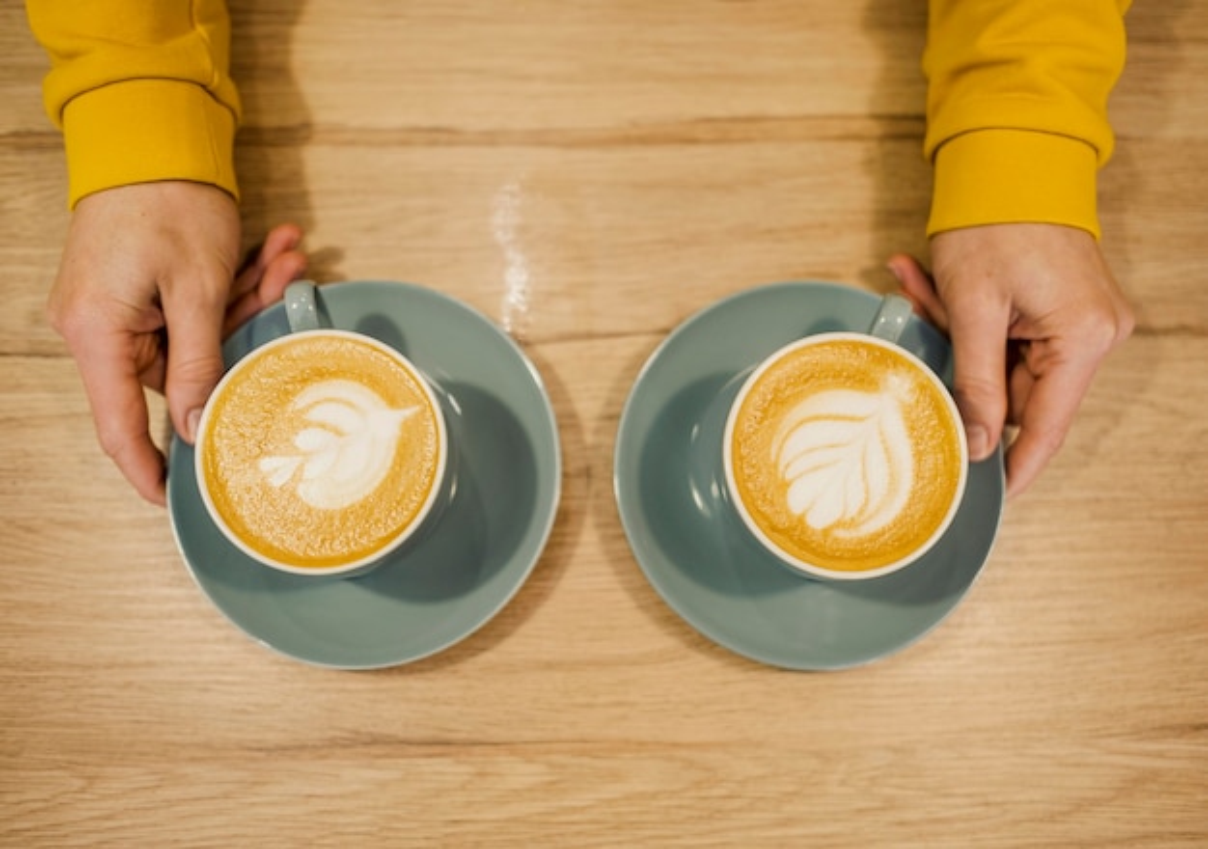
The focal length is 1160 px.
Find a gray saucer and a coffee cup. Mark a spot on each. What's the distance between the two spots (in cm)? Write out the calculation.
Gray saucer: at (462, 533), depth ~ 46.0 cm
Coffee cup: at (323, 448), depth ~ 43.9 cm
Offset in the image plane ~ 6.1 cm
Depth offset = 46.0 - 43.9 = 2.1 cm
Straight-line distance = sqrt(offset in the image plane**2 + depth offset**2) = sqrt(6.1**2 + 2.1**2) = 6.5 cm
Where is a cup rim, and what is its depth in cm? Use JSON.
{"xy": [396, 539], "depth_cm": 42.4}
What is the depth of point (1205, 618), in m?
0.485
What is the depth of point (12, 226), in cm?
50.1
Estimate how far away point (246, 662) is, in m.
0.473
